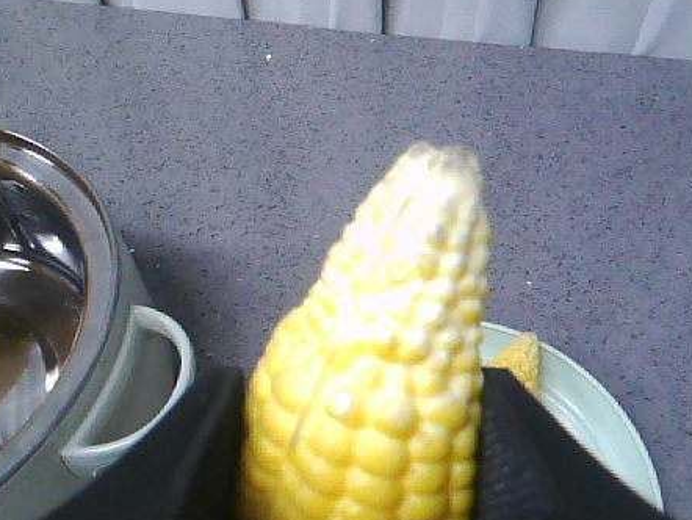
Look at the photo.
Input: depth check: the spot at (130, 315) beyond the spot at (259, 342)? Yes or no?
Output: No
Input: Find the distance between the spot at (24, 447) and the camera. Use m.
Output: 0.305m
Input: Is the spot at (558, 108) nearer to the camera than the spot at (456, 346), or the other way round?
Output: The spot at (456, 346)
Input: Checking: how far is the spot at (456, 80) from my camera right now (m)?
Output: 0.641m
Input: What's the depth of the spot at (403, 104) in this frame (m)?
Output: 0.623m
